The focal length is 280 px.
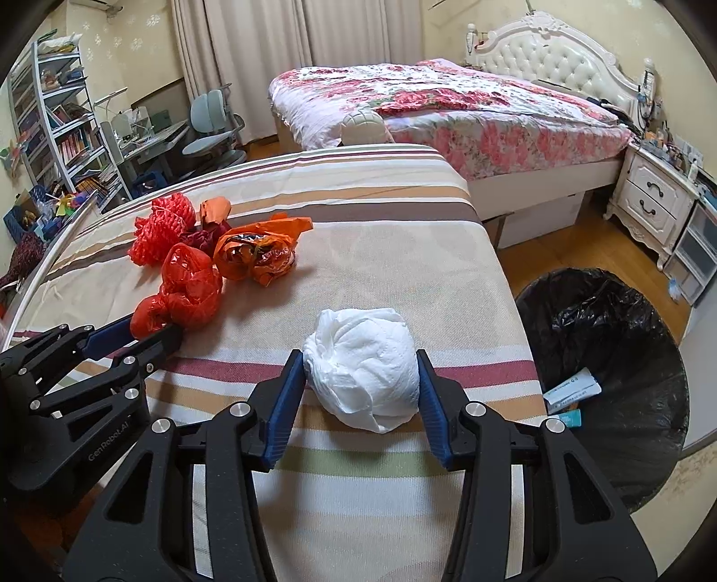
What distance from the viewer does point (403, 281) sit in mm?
166

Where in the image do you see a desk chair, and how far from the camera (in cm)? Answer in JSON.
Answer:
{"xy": [211, 121], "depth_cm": 177.8}

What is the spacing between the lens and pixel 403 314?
0.15m

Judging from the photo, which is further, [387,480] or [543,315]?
[543,315]

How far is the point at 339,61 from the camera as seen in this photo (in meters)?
2.02

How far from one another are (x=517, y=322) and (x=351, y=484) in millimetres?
122

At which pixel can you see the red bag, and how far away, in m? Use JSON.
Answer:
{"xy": [188, 287], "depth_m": 0.134}

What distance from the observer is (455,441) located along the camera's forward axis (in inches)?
2.54

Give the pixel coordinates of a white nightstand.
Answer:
[654, 197]

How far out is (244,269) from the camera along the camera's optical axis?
0.16 meters

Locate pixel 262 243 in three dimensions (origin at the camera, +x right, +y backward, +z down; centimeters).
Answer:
(-5.6, -15.2, -2.7)

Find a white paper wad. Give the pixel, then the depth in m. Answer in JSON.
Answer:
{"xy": [359, 390], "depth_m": 0.093}

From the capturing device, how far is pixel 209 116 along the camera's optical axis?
1.73 metres

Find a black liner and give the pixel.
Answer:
(601,349)

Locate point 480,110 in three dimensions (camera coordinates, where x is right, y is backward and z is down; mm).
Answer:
(321, -572, -476)

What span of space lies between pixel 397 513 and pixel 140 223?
29.7 centimetres

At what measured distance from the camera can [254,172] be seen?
320mm

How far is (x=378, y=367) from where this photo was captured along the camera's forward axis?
0.313ft

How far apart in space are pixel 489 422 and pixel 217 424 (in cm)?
7.8

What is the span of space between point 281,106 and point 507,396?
124.4cm

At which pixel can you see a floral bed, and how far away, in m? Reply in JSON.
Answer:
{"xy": [448, 108], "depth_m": 0.549}

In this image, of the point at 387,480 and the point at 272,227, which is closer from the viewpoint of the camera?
the point at 387,480

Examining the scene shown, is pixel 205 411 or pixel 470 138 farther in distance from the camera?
pixel 470 138
